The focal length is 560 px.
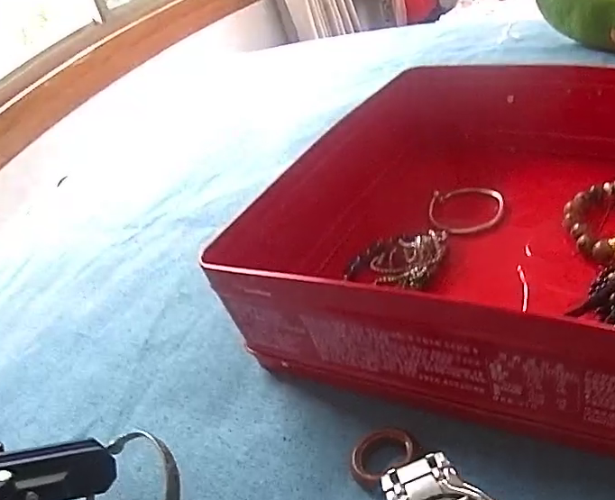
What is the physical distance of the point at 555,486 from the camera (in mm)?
170

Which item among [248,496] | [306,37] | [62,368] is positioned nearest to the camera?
[248,496]

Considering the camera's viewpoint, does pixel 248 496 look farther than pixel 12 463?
Yes

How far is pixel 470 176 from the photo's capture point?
1.162ft

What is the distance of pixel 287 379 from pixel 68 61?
155.7cm

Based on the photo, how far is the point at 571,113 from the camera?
12.82 inches

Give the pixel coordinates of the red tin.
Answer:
(521,360)

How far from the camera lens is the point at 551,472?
0.574 ft

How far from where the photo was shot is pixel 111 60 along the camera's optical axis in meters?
1.56

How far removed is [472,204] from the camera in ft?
1.07

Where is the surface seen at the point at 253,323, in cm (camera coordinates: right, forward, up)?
(-2.5, 25.5, -3.3)

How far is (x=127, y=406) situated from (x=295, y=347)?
0.12 m

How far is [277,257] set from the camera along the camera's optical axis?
0.974 feet

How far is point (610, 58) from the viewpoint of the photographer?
0.47 meters

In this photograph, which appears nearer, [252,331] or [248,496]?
[248,496]

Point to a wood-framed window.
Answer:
[25,9]

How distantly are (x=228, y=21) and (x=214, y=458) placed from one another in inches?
74.45

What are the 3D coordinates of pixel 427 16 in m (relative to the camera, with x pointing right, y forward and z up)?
(0.453, 2.258, 1.049)

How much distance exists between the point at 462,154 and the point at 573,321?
0.26 metres
